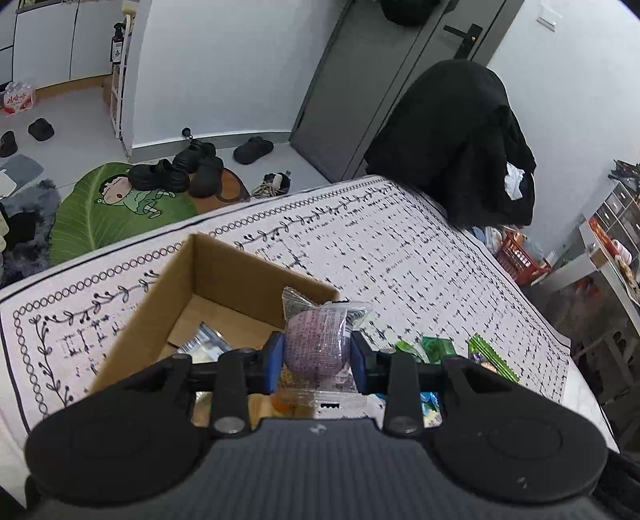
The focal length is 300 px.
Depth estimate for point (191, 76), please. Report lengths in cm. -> 97.4 centimeters, roughly.
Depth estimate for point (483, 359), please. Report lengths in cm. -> 40.0 centimeters, roughly.
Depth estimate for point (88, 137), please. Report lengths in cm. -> 107.7 centimeters, roughly.
